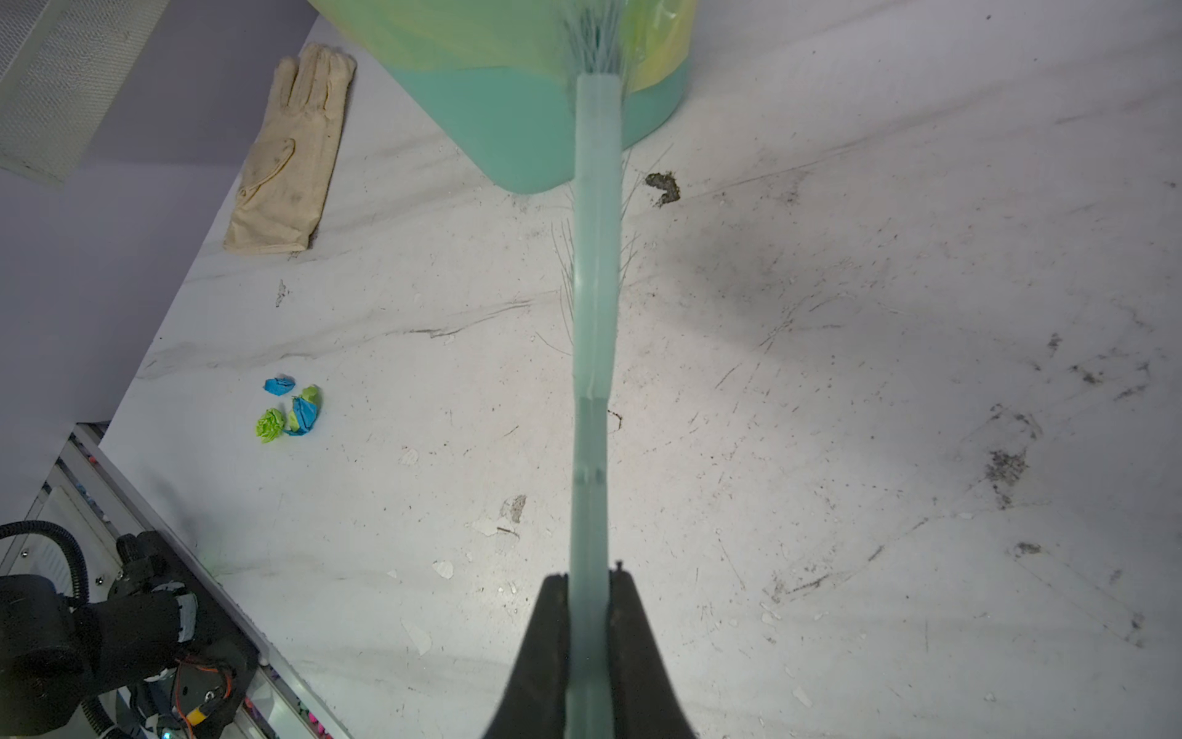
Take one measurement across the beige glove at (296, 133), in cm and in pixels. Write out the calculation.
Actual size ≈ 24.4 cm
Edges: (265, 253), (320, 45)
Size in pixels = √((320 - 265)² + (253 - 45)²) = 215 px
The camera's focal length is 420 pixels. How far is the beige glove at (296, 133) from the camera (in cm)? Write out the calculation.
Depth = focal length · actual size / size in pixels = 420 · 24.4 / 215 = 47.7 cm
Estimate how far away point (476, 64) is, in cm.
22.0
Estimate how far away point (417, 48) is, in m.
0.210
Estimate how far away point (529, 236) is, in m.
0.343
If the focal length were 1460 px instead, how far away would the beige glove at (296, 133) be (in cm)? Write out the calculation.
Depth = focal length · actual size / size in pixels = 1460 · 24.4 / 215 = 165.7 cm
